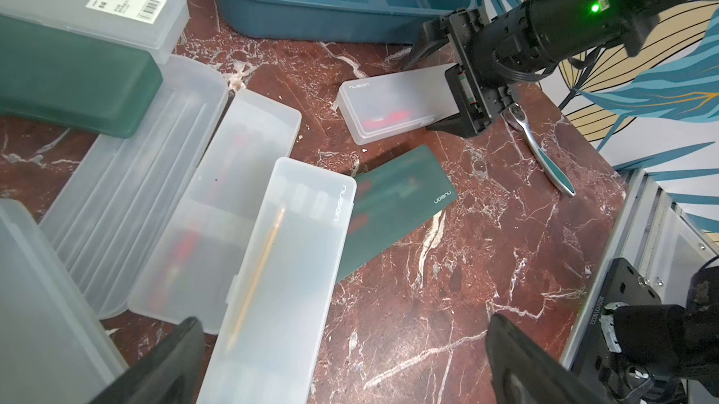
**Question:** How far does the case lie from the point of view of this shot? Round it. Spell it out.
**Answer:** Thirty-five centimetres

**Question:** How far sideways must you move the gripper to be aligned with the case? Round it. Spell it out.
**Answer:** Right by six centimetres

